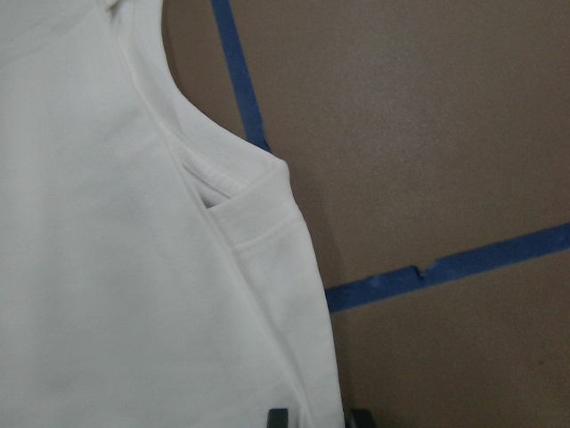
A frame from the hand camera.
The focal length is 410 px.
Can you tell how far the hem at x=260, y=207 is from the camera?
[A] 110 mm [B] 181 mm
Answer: [B] 181 mm
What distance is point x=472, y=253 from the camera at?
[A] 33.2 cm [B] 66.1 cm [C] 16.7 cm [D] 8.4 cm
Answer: [C] 16.7 cm
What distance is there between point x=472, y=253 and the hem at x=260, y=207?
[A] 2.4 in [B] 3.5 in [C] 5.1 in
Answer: [B] 3.5 in
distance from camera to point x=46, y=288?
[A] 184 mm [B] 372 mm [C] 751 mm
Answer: [A] 184 mm
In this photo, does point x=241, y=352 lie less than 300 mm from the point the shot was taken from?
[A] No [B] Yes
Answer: [B] Yes
